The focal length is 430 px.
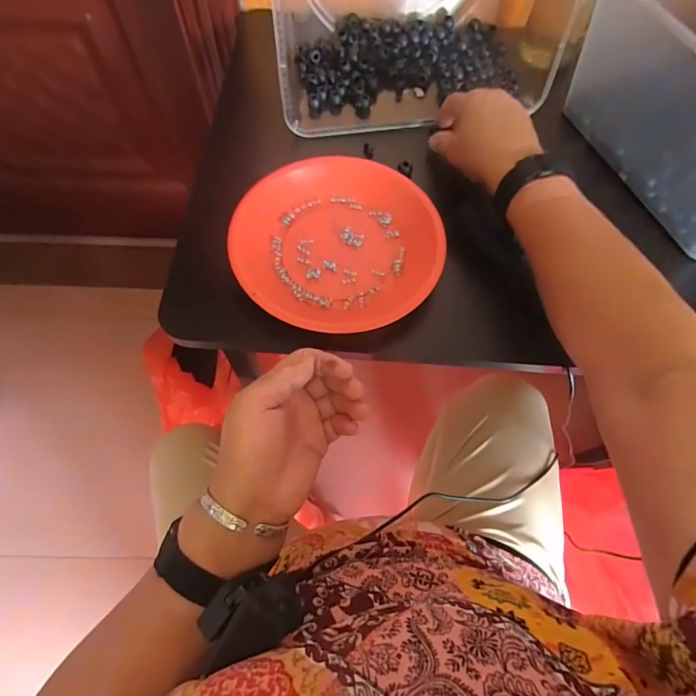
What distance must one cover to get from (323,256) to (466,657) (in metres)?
0.325

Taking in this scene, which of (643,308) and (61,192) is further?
(61,192)

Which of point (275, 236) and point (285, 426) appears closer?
point (285, 426)

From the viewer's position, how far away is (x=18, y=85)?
2.962 ft

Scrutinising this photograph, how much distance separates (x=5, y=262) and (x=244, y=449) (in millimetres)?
1424

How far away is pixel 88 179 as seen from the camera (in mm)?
1198

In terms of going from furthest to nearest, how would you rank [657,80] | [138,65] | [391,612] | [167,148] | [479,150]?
[167,148] > [138,65] > [657,80] > [479,150] > [391,612]

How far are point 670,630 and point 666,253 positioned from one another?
0.407 m

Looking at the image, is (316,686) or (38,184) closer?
(316,686)

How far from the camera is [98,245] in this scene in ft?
4.484

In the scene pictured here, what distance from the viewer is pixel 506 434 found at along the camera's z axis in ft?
1.869

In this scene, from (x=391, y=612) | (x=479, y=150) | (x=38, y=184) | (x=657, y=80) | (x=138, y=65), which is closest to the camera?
(x=391, y=612)

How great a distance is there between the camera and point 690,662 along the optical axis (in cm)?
17.9

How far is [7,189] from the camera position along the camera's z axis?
1.163 meters

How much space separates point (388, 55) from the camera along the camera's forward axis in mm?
516

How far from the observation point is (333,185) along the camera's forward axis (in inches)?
17.58

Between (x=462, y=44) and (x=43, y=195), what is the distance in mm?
1183

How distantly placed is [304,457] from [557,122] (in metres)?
0.503

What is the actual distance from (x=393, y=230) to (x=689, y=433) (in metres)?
0.288

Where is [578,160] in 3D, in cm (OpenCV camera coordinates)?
(28.2, -22.8, 52.7)

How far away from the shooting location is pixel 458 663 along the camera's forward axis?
0.212 meters

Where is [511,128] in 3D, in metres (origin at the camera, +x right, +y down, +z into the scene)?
(0.146, -0.195, 0.384)

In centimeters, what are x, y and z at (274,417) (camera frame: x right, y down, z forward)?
(-4.7, 4.5, 27.9)
